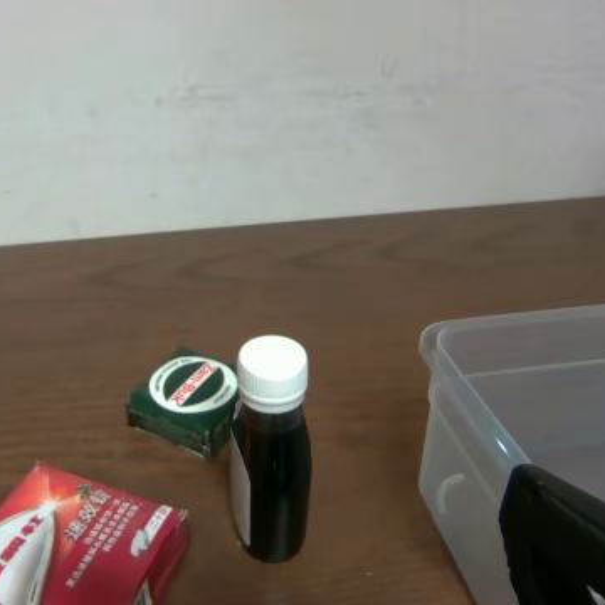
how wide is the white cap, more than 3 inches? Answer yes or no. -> No.
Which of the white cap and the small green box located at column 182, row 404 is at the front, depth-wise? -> The white cap.
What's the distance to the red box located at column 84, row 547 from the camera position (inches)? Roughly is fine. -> 9 inches.
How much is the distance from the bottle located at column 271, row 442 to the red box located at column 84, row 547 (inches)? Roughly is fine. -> 4 inches.
